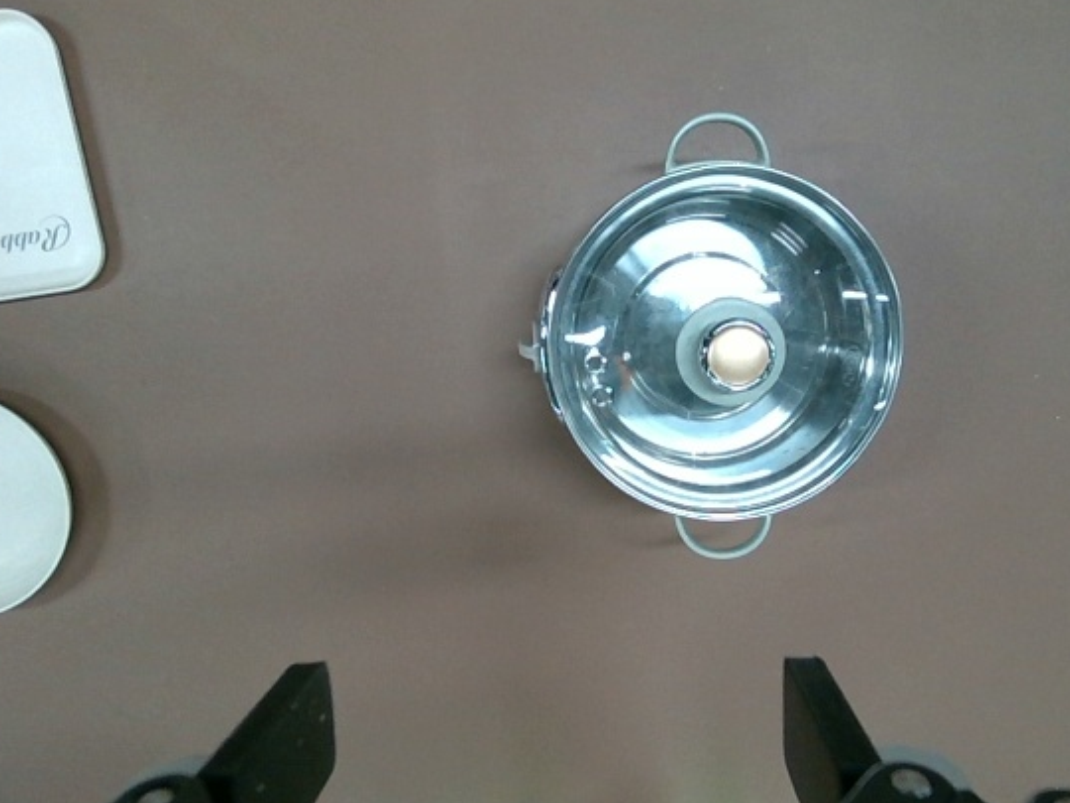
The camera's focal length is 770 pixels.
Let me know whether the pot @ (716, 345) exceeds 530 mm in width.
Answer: No.
